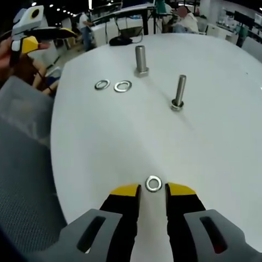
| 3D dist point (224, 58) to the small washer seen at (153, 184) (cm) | 49.0 |
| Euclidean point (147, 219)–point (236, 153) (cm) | 15.2 |
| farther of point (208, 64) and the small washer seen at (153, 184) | point (208, 64) |
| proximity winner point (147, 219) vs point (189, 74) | point (147, 219) |
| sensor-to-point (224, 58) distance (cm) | 26.6 |
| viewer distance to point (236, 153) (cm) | 11.3 |
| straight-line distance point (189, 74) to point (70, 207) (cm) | 33.3 |
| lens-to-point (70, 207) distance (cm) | 12.1 |
